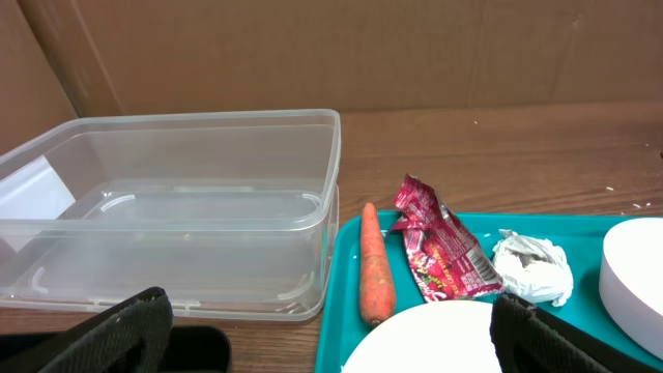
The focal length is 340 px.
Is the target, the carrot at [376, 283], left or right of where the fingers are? right
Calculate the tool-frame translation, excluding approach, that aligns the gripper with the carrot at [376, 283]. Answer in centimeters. right by 3.5, down by 10.9
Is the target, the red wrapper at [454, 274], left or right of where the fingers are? right
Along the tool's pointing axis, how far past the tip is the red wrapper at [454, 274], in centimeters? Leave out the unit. 14.6
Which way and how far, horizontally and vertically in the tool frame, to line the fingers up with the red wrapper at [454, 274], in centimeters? right by 10.1, down by 11.3
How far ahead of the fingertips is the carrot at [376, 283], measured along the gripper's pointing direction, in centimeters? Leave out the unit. 13.1
